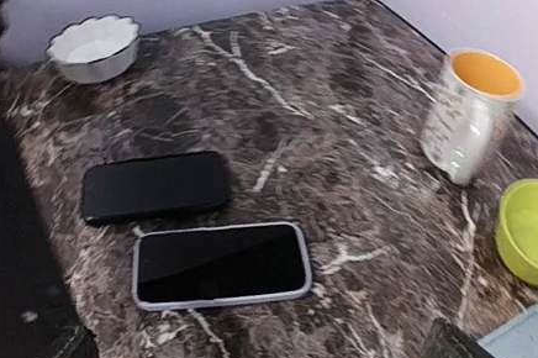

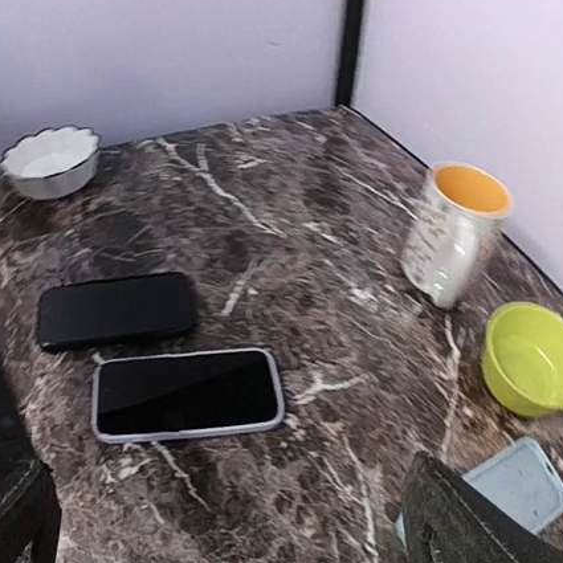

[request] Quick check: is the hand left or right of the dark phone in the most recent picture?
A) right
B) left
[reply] A)
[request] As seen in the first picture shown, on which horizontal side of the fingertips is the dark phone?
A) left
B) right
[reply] A)
